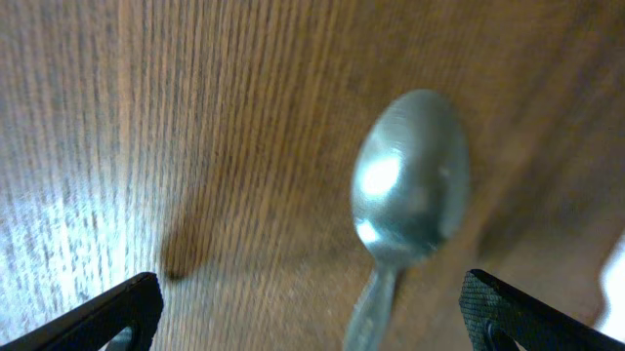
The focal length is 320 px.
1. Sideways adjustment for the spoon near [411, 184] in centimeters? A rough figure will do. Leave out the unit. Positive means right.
3
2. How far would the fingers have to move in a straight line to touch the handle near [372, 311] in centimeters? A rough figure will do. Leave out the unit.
3
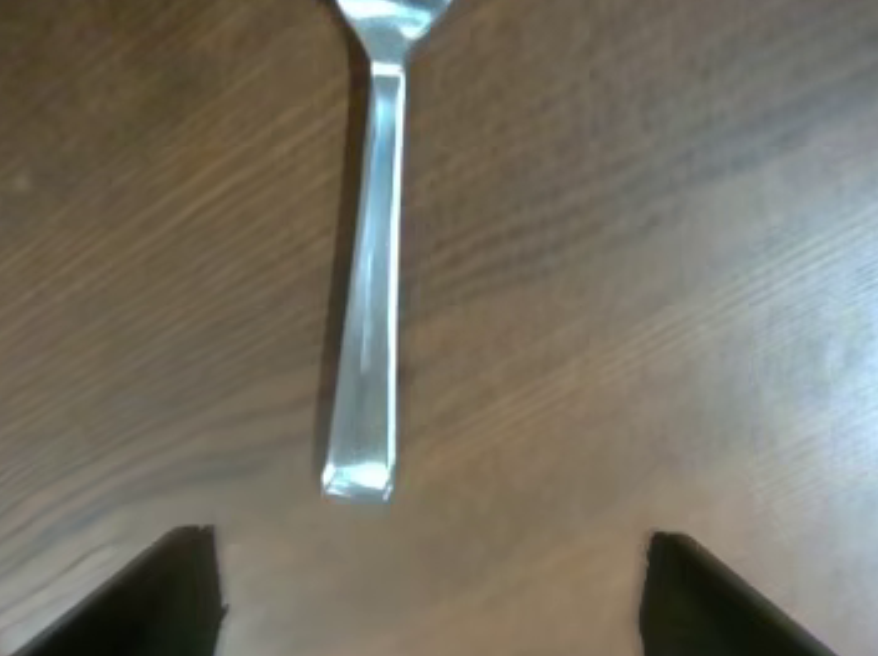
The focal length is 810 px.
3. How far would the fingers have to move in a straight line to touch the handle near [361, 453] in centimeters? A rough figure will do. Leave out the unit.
12
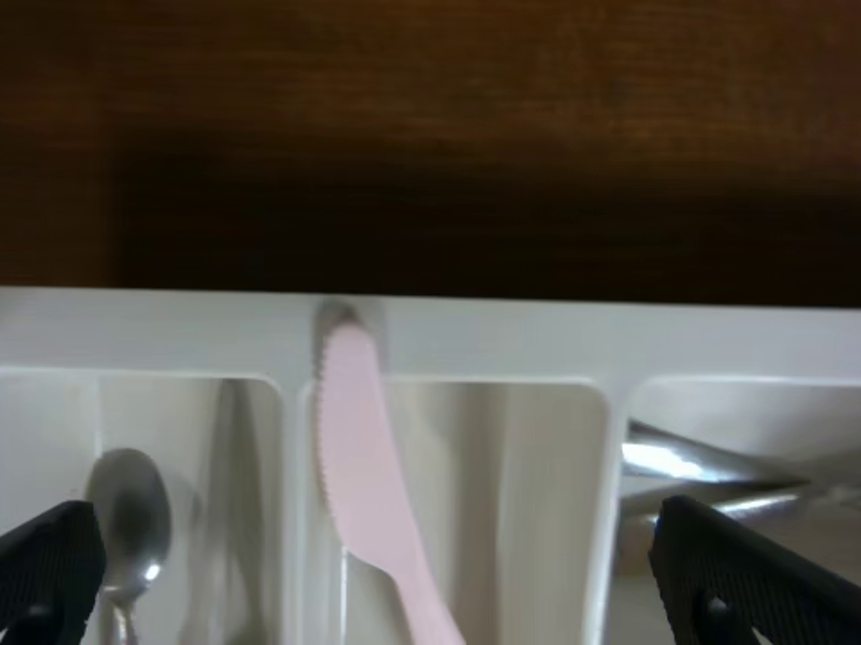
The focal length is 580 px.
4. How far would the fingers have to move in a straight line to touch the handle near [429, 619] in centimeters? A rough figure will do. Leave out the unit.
13
